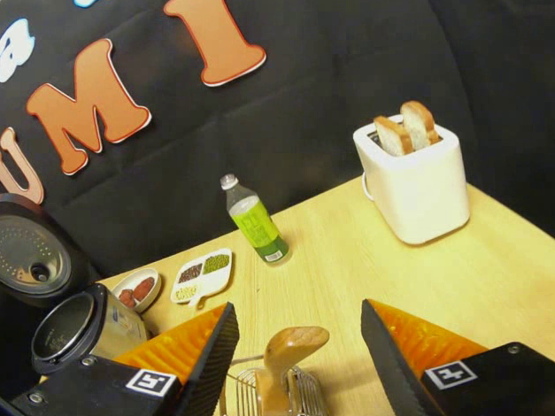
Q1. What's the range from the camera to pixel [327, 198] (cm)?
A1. 73.9 cm

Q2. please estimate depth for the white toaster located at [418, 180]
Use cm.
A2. 35.7 cm

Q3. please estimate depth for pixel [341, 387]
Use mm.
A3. 267 mm

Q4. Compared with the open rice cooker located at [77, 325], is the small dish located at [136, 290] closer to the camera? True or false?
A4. false

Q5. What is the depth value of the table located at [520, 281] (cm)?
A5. 25.3 cm

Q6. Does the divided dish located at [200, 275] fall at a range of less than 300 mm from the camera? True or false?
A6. false

